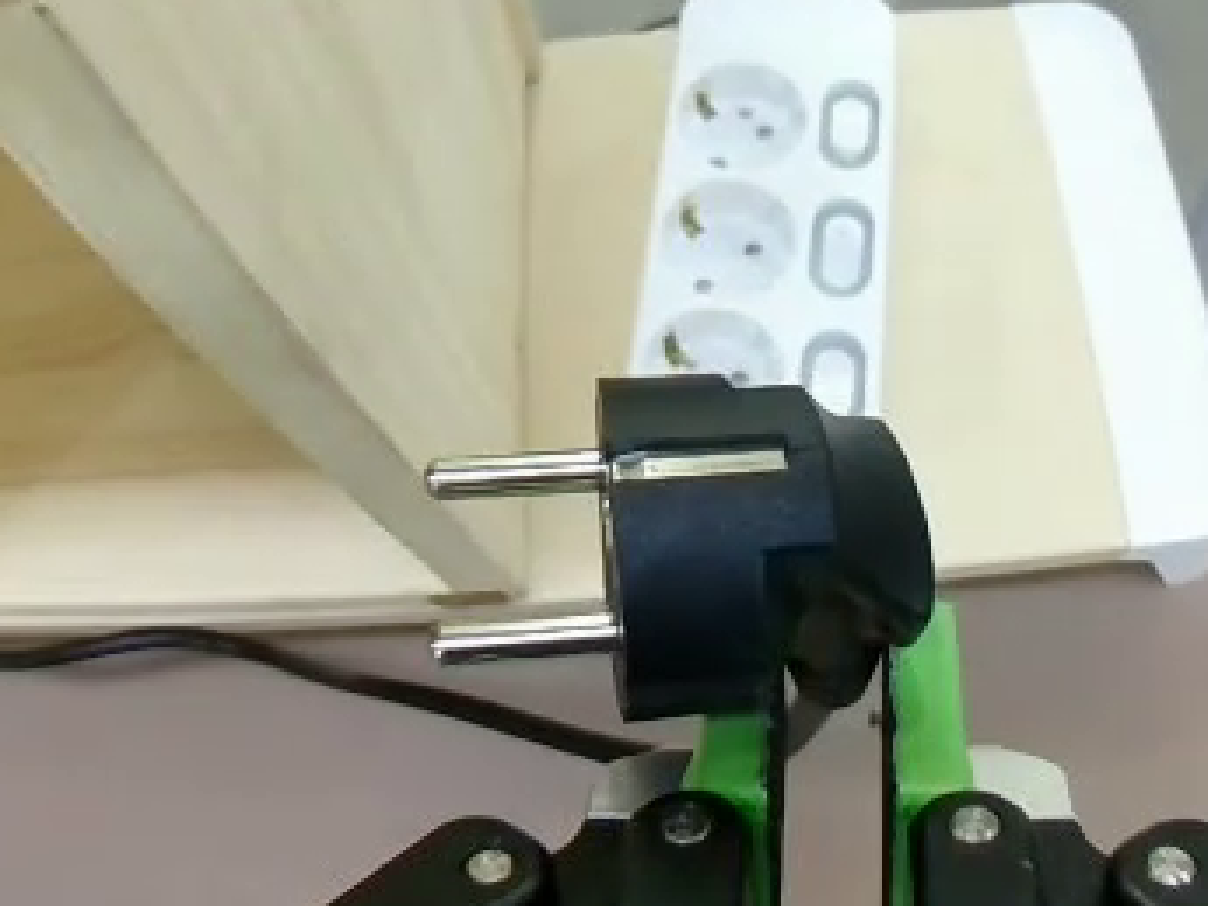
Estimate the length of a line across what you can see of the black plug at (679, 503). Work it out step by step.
Actual size: about 3.2 cm
Endpoints: (674, 380), (688, 712)
Size in pixels = sqrt((688 - 674)^2 + (712 - 380)^2) = 332 px
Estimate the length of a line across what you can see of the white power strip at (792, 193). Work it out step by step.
Actual size: about 7.0 cm
Endpoints: (660, 175), (892, 208)
Size in pixels = sqrt((892 - 660)^2 + (208 - 175)^2) = 234 px
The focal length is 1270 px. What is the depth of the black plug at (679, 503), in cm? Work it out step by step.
Distance = focal length * actual size / size in pixels = 1270 * 3.2 / 332 = 12.2 cm
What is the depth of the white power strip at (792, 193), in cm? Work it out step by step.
Distance = focal length * actual size / size in pixels = 1270 * 7.0 / 234 = 38.0 cm
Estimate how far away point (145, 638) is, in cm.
39.0
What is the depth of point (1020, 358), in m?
0.385
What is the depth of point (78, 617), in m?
0.344
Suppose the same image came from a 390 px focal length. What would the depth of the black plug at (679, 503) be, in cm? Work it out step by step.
Distance = focal length * actual size / size in pixels = 390 * 3.2 / 332 = 3.8 cm
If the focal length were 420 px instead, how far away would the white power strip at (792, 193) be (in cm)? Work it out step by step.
Distance = focal length * actual size / size in pixels = 420 * 7.0 / 234 = 12.6 cm
